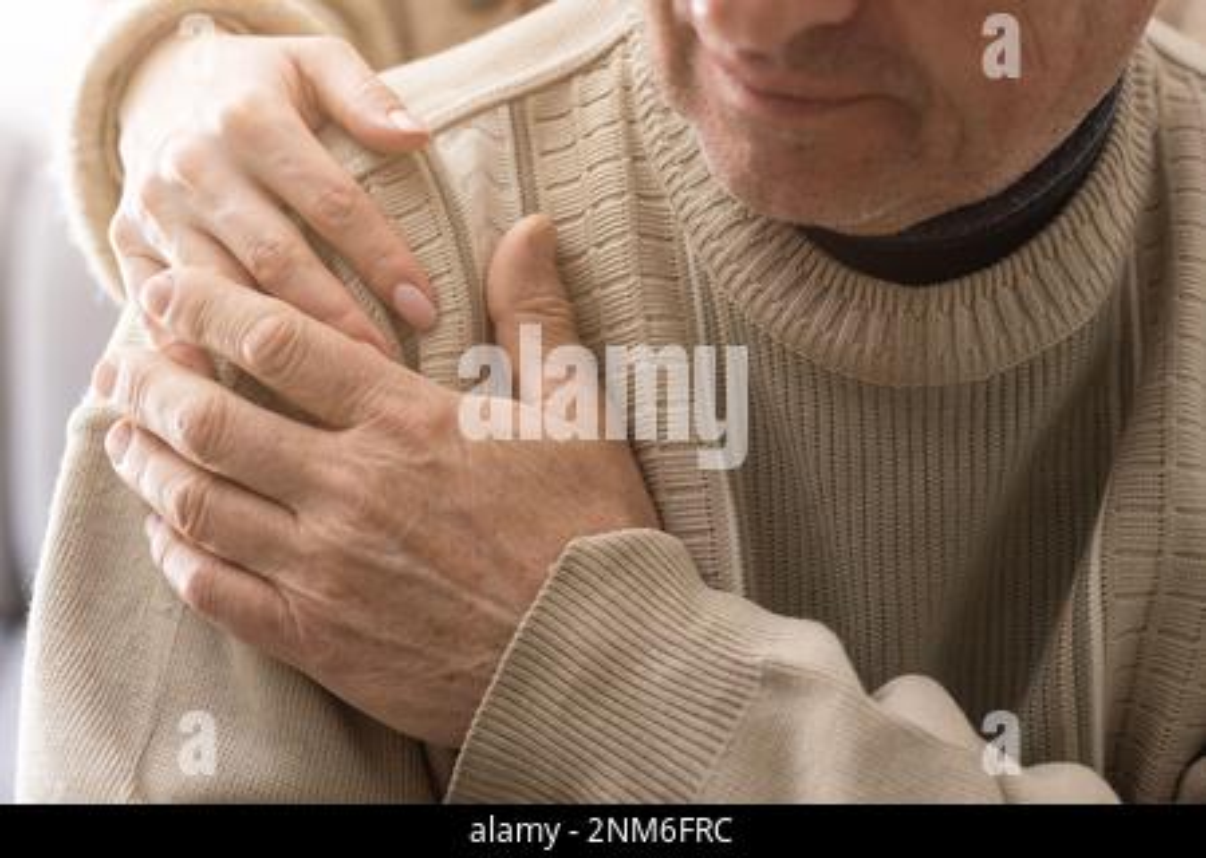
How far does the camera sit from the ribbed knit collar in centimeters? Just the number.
96.8
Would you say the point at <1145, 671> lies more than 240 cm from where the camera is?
no
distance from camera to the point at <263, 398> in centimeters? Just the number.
93.8
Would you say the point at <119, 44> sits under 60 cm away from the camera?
no
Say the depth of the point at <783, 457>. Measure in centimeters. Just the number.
101.6
